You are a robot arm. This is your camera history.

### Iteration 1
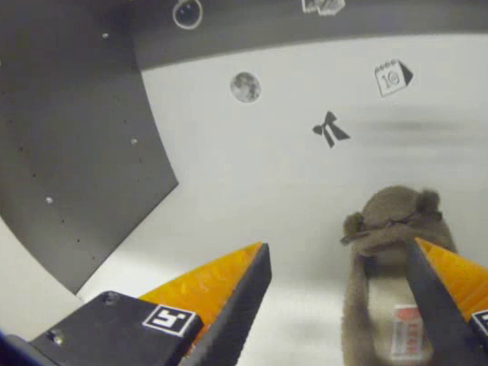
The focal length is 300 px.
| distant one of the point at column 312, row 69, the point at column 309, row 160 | the point at column 309, row 160 |
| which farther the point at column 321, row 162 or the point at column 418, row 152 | the point at column 321, row 162 |
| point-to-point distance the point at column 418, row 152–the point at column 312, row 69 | 0.172m |

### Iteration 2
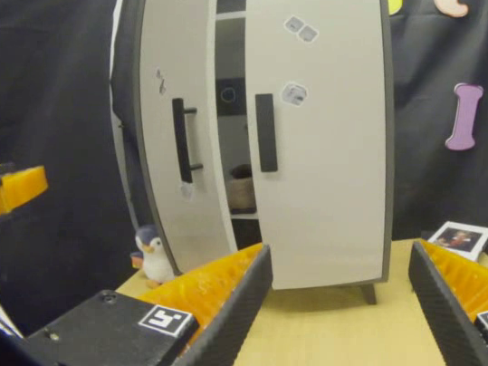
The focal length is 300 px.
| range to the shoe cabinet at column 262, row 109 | 0.466m |
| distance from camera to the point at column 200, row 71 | 0.414m |
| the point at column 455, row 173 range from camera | 0.906m |
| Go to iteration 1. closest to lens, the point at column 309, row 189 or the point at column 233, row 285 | the point at column 233, row 285 |
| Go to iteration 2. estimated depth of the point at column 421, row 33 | 0.803m |
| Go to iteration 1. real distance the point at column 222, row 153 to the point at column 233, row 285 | 0.300m |
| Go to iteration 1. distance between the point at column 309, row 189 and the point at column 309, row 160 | 0.048m |
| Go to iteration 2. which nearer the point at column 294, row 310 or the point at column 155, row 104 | the point at column 155, row 104 |
